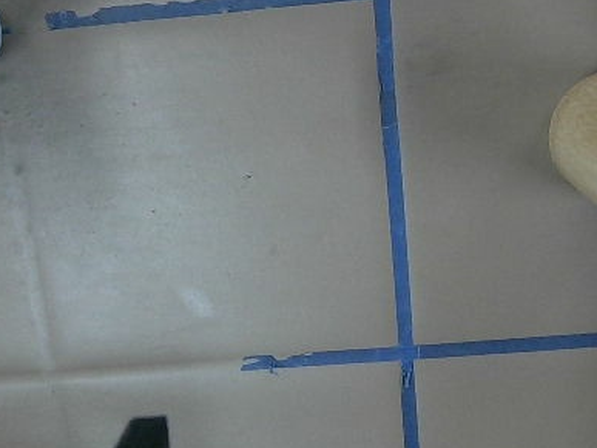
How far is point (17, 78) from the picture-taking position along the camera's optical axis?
1.497ft

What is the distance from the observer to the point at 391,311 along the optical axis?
0.477 m

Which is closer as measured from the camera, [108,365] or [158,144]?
[158,144]

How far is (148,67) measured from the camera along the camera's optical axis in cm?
44.6

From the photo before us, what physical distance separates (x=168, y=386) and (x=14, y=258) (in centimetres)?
13.6

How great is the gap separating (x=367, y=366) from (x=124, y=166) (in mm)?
210

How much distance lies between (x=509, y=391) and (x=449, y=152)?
170mm

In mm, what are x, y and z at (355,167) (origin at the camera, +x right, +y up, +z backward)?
(36, 36, -452)

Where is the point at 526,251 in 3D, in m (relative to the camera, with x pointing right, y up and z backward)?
(0.147, -0.018, -0.456)

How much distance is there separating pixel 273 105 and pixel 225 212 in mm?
77

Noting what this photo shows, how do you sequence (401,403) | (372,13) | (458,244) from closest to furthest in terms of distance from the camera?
(372,13)
(458,244)
(401,403)

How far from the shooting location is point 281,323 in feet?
1.597

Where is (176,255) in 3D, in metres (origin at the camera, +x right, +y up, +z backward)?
(-0.080, -0.021, -0.480)

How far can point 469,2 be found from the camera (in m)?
0.416

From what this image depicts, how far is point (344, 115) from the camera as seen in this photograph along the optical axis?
443 millimetres

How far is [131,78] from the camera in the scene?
0.449m

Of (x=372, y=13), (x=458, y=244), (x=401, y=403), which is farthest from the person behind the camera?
(x=401, y=403)

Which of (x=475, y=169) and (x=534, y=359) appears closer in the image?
(x=475, y=169)

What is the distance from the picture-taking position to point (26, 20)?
445mm

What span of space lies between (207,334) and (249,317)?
1.24 inches

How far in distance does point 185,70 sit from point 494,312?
254mm

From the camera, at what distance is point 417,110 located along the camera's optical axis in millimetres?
437
